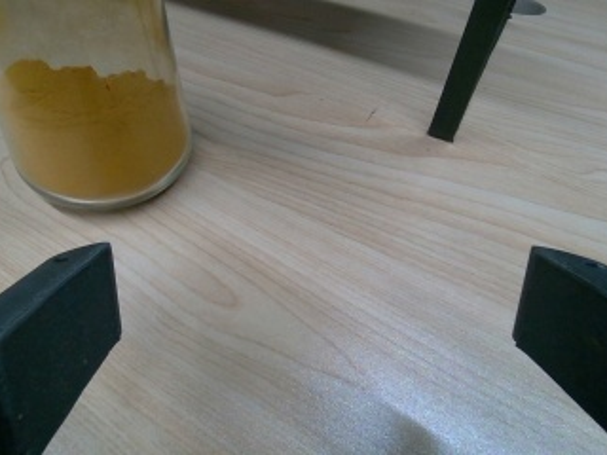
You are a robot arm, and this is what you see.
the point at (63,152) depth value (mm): 113
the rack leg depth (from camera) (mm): 158
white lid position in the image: not found
